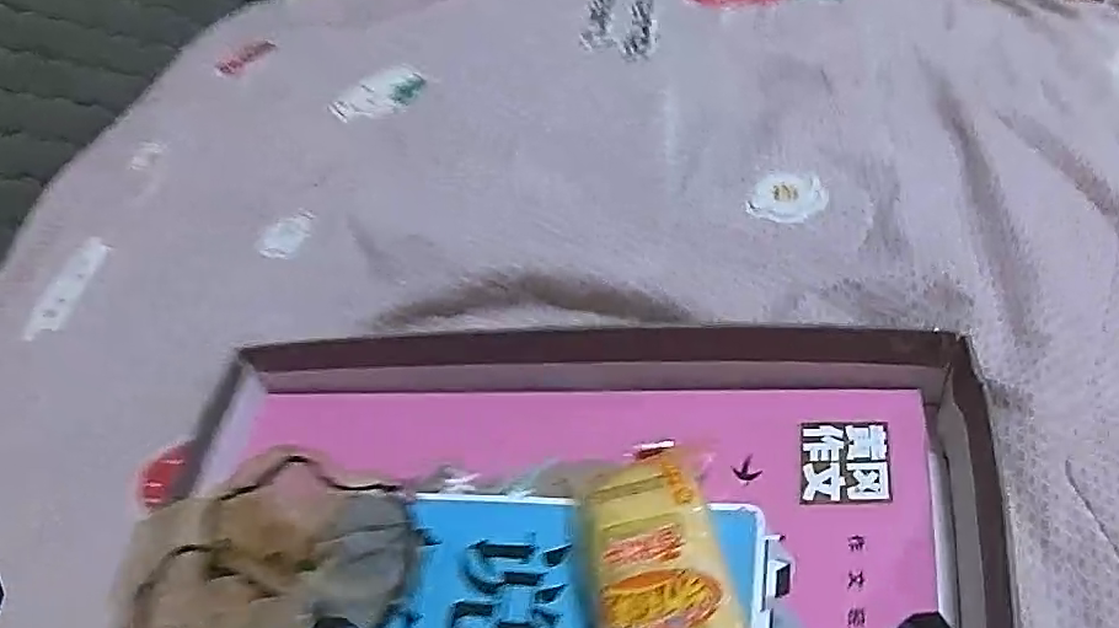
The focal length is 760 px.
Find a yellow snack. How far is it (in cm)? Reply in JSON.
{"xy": [665, 606], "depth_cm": 21.2}
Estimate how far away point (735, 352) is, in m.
0.27
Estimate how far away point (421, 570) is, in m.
0.26
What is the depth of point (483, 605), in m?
0.25
